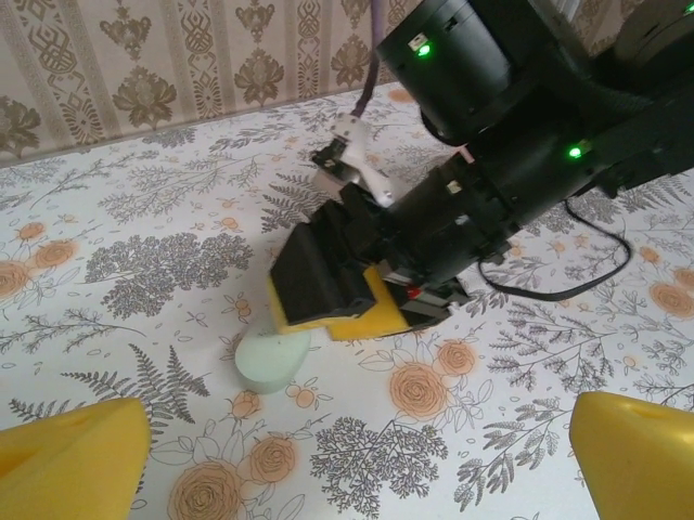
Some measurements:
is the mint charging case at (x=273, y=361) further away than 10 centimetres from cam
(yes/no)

yes

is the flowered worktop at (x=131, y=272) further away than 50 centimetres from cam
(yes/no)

no

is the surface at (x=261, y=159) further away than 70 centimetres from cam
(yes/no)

no

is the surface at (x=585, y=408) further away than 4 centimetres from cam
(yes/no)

yes

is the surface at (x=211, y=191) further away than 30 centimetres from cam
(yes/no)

yes

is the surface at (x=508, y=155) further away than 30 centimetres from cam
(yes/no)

no

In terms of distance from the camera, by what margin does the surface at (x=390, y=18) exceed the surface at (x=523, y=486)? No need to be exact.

~34 centimetres

